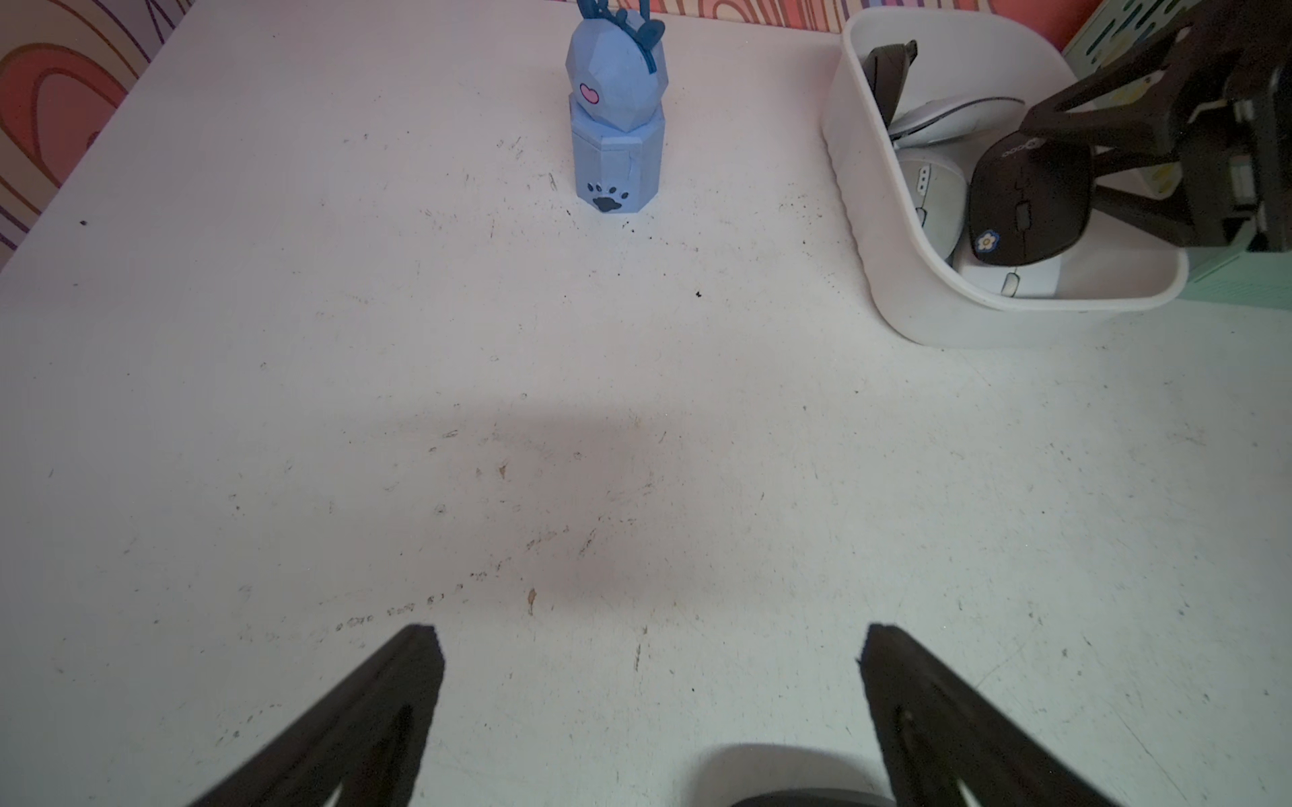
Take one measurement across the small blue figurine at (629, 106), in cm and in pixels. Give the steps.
Actual size ≈ 5.6 cm
Opposite edges: (570, 106), (661, 106)
Apparent size = 661 - 570 = 91 px
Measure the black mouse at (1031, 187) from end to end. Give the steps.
Actual size ≈ 7.6 cm
Opposite edges: (1022, 265), (1037, 137)
Apparent size = √((1037 - 1022)² + (265 - 137)²) = 129 px
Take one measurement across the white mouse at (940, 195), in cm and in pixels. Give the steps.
Actual size ≈ 6.4 cm
Opposite edges: (924, 150), (957, 242)
Apparent size = √((957 - 924)² + (242 - 150)²) = 98 px
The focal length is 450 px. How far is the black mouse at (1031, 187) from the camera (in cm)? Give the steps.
Distance = focal length · actual size / apparent size = 450 · 7.6 / 129 = 26.5 cm
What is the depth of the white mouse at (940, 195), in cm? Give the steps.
Distance = focal length · actual size / apparent size = 450 · 6.4 / 98 = 29.4 cm
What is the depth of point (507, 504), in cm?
23.5
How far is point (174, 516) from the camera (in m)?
0.221
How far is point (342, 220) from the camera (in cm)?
29.7
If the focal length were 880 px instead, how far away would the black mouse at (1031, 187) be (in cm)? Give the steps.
Distance = focal length · actual size / apparent size = 880 · 7.6 / 129 = 51.8 cm
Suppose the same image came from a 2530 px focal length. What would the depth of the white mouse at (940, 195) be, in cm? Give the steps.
Distance = focal length · actual size / apparent size = 2530 · 6.4 / 98 = 165.2 cm
